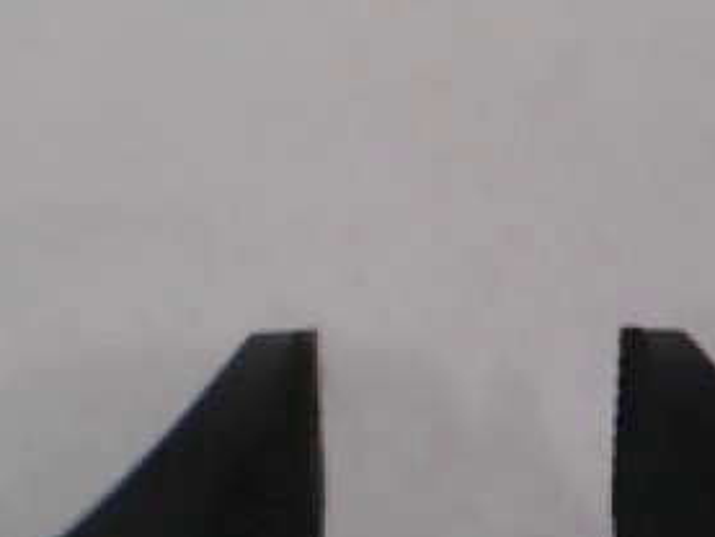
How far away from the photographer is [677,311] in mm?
221

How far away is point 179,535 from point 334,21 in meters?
0.17

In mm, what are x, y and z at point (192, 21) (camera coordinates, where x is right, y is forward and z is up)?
(-32, 244, 47)

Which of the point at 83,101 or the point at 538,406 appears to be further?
the point at 83,101

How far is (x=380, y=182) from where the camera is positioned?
229mm

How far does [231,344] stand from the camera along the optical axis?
0.21 metres

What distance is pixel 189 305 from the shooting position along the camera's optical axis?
8.45 inches

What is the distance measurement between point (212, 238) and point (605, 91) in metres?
0.08

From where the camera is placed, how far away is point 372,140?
0.23 m

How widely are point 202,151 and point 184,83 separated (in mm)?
16

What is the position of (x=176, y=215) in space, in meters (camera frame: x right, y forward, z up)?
(-0.031, 0.223, 0.009)

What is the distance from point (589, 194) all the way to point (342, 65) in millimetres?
53

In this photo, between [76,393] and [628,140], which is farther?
[628,140]

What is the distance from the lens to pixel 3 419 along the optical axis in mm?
203

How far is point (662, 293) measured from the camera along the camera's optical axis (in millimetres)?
222

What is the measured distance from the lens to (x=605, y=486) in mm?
204

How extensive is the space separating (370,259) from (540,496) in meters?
0.05

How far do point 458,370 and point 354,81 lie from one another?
0.06 metres

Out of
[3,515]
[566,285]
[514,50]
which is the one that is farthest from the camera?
[514,50]

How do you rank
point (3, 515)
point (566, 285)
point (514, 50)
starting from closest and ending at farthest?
1. point (3, 515)
2. point (566, 285)
3. point (514, 50)

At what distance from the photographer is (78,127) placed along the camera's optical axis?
23.0 centimetres

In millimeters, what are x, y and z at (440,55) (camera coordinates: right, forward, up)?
(16, 245, 41)

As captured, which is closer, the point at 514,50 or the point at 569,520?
the point at 569,520
